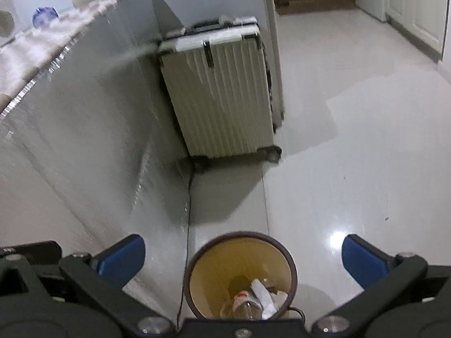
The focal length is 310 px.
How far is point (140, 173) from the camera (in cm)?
72.6
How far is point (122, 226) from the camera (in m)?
0.586
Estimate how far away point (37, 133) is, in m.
0.354
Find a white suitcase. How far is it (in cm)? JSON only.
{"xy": [215, 72], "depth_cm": 95.5}
